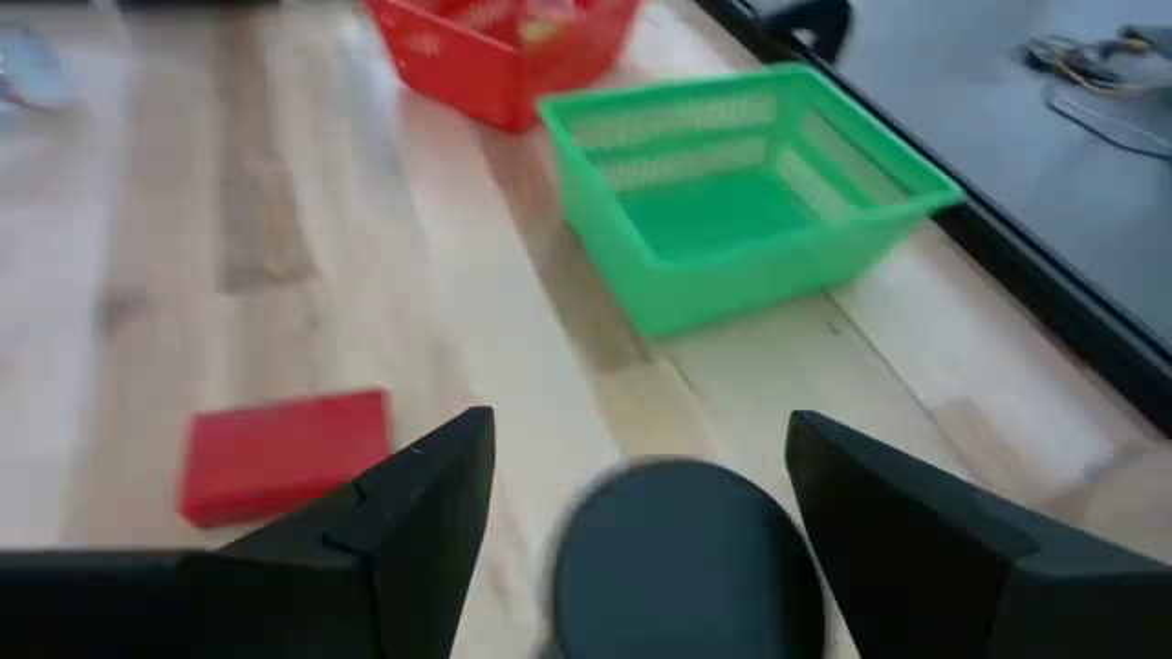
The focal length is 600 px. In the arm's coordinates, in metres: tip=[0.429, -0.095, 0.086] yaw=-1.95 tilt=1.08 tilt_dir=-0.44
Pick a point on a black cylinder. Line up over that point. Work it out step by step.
Black cylinder: at (682, 561)
Where the gripper would land: (588, 604)
Gap right in the image ≈ 0.003 m
Gap up in the image ≈ -0.025 m (measured parallel to the ground, though from here the point appears above the landing spot)
Image right, in the arm's axes = (cos(yaw), sin(yaw)) = (cos(-1.95), sin(-1.95)) = (-0.370, -0.929)
Image up, in the arm's axes = (-sin(yaw), cos(yaw)) = (0.929, -0.370)
Move = gap right · image right + gap up · image up = 0.003 · (-0.370, -0.929) + (-0.025) · (0.929, -0.370) = (-0.024, 0.006) m
Target = tip + move = (0.429, -0.095) + (-0.024, 0.006) = (0.405, -0.089) m
Distance to move = √((-0.024)² + 0.006²) = 0.025 m
Lined up before the move (within 0.02 m)? 0.025 ≥ 0.02, so no
